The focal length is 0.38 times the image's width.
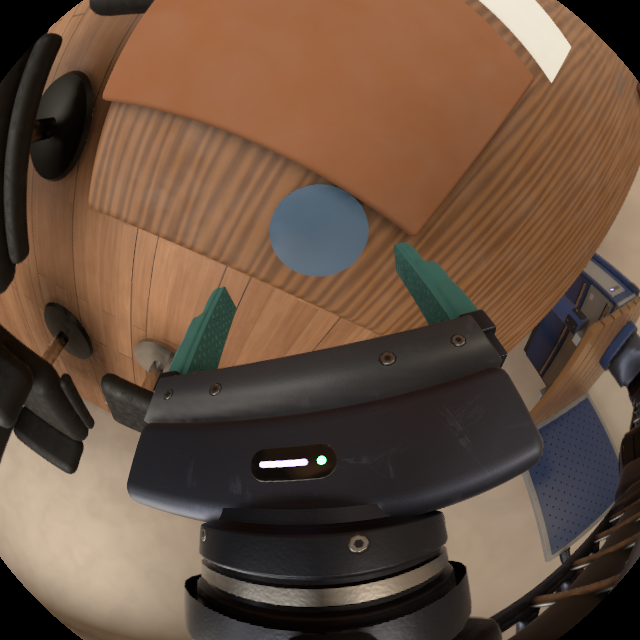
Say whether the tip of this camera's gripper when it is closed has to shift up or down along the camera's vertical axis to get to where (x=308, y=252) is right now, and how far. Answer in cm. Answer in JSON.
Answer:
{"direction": "up", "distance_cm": 2.8}

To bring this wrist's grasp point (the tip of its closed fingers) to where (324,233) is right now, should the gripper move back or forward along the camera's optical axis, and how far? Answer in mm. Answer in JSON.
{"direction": "forward", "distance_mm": 33}

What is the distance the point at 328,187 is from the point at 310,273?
0.076 meters

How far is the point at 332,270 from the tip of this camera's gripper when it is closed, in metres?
0.060

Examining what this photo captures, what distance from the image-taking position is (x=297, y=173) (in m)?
0.152

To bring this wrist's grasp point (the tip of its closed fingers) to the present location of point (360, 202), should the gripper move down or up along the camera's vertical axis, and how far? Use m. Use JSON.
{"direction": "up", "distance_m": 0.064}

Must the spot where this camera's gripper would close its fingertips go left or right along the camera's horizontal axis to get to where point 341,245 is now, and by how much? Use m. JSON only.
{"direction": "right", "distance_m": 0.024}

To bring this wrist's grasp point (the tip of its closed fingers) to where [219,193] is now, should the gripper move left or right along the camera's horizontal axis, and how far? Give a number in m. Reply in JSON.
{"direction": "left", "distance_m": 0.071}

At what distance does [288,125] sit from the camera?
4.72 inches

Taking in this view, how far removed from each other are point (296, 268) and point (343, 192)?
0.075 meters

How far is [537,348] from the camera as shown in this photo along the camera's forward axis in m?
0.783

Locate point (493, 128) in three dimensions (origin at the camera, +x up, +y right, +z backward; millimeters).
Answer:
(152, 138, -110)

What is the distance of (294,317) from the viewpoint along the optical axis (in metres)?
1.288

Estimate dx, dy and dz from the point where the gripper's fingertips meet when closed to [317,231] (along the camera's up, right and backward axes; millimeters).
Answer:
(43, 5, -31)

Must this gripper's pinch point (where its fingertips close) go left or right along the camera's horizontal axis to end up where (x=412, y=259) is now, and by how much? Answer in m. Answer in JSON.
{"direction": "right", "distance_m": 0.056}

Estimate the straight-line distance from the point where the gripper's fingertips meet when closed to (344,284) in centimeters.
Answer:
7.3

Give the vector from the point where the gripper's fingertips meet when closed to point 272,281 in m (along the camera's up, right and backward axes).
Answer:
(0.007, -0.036, -0.061)

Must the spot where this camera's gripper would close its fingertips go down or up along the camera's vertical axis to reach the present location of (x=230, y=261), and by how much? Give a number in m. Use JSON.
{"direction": "up", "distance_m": 0.023}

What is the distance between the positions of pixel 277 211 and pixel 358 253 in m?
0.075

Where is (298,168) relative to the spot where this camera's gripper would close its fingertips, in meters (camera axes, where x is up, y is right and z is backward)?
(0.083, -0.009, 0.000)
